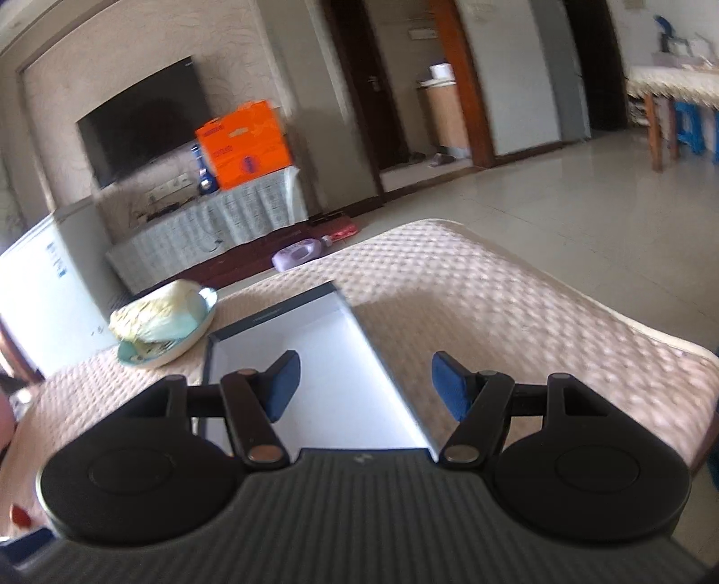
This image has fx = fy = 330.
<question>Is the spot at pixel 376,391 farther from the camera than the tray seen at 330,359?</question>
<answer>No</answer>
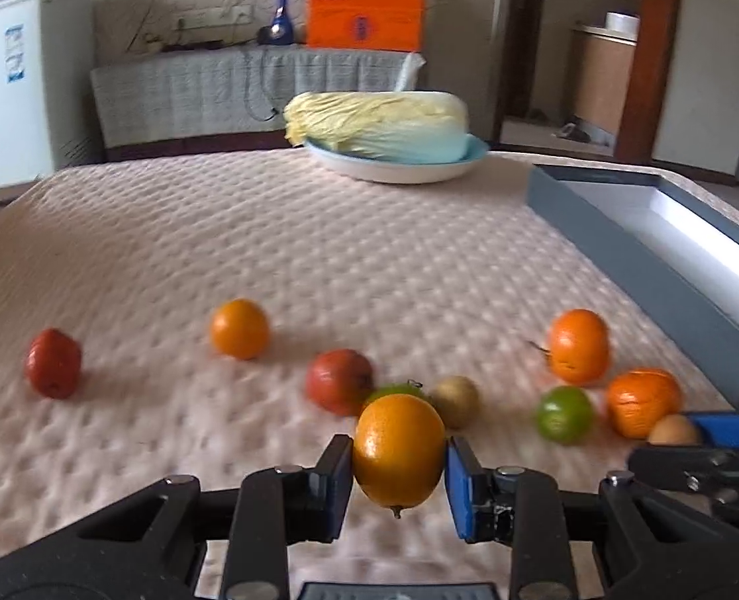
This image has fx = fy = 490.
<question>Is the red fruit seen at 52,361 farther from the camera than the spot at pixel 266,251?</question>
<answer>No</answer>
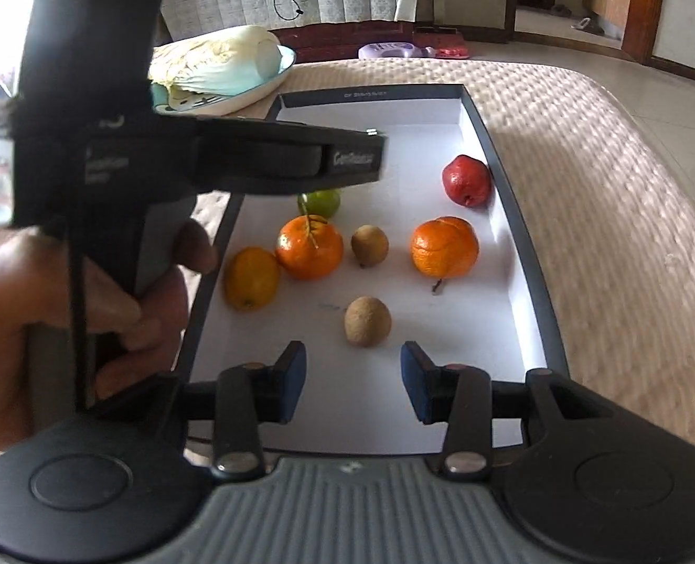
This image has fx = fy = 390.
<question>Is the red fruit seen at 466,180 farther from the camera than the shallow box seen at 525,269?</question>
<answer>Yes</answer>
